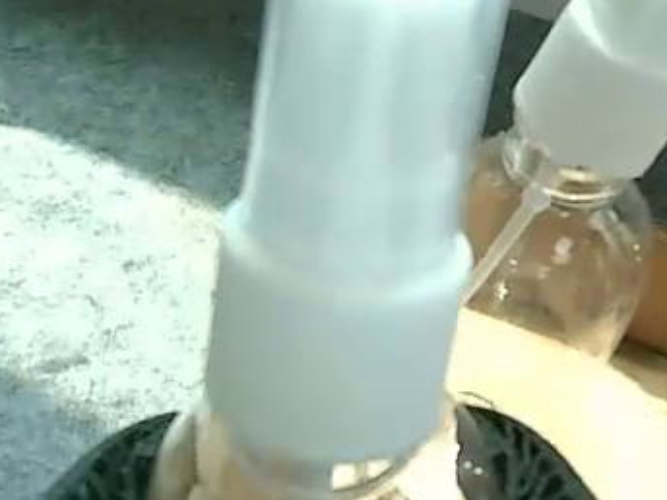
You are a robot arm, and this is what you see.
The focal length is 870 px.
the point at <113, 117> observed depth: 28.8 cm
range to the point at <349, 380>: 9.0 cm
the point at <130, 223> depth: 25.7 cm
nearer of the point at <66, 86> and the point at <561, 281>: The point at <561, 281>
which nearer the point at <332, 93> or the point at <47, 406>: The point at <332, 93>
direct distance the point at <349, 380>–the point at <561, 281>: 6.5 cm
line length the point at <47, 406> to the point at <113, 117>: 10.9 cm
